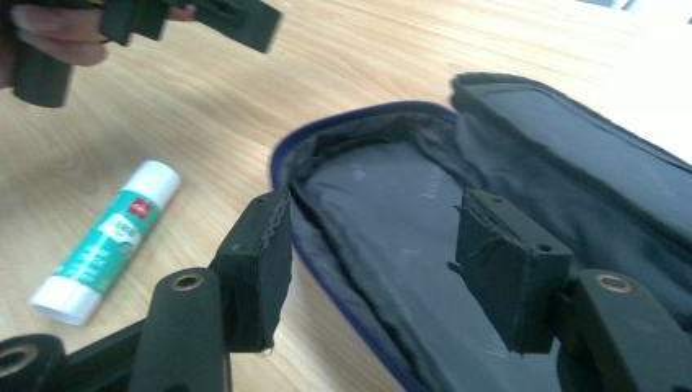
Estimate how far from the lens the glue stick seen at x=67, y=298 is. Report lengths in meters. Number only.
0.17
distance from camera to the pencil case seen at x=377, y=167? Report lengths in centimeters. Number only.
23
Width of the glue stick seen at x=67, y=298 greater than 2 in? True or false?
false
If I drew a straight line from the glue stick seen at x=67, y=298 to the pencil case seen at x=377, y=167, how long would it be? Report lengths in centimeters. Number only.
18
